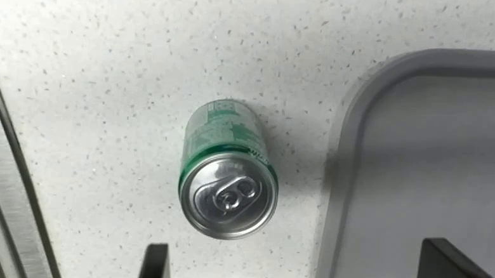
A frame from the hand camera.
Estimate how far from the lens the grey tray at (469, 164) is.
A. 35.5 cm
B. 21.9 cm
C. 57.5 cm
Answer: A. 35.5 cm
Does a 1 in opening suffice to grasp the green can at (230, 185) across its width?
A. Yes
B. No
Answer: B. No
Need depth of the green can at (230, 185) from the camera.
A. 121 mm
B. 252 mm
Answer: B. 252 mm
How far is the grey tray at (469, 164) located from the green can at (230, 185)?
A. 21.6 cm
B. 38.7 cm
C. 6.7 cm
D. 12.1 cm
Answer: A. 21.6 cm
